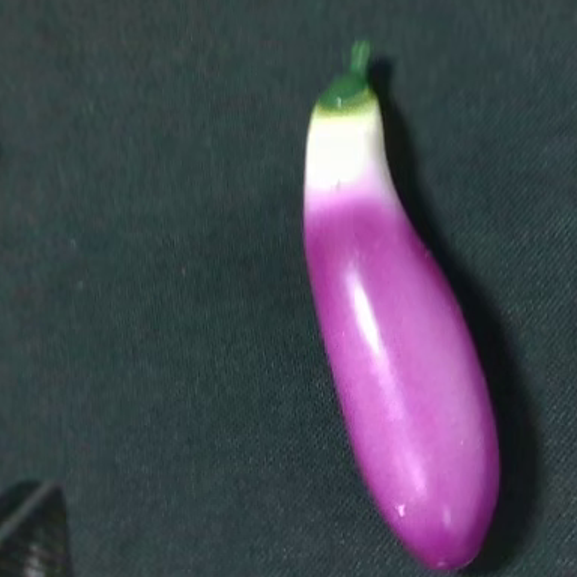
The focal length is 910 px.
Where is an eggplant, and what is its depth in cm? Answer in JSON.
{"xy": [395, 338], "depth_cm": 29.8}
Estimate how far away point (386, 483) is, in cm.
29.7
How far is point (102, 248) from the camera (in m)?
0.365
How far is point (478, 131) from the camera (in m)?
0.367
